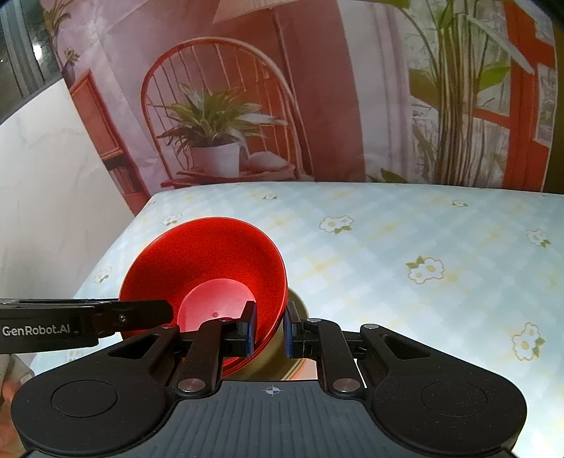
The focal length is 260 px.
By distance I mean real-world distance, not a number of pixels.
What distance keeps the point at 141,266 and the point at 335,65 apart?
414 millimetres

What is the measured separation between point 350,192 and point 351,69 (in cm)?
21.1

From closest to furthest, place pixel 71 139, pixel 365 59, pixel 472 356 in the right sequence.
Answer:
pixel 472 356, pixel 365 59, pixel 71 139

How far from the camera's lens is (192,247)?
17.7cm

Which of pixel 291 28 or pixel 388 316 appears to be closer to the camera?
pixel 388 316

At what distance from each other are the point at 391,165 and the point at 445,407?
489 millimetres

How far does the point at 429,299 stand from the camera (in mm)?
232

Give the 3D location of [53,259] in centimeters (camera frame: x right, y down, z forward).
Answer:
(-91.6, 5.3, 84.1)

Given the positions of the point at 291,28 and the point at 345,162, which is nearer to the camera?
the point at 291,28

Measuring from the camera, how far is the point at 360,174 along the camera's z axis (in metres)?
0.493

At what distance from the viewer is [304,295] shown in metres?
0.285

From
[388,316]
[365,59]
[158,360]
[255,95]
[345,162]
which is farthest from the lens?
[345,162]

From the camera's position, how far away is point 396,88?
0.342 meters

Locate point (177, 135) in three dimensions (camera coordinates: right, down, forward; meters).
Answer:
(-0.229, -0.275, 0.586)

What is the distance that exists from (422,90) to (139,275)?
1.513 feet

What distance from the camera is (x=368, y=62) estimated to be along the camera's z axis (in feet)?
1.074

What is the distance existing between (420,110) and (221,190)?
40.4 centimetres

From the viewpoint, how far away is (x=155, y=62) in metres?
0.445

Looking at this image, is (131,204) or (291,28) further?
(131,204)

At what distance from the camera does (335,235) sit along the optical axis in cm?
33.9

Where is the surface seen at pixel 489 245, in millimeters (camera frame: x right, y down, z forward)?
(276, -1, 248)

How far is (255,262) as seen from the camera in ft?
0.545

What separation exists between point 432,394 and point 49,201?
118.6 centimetres
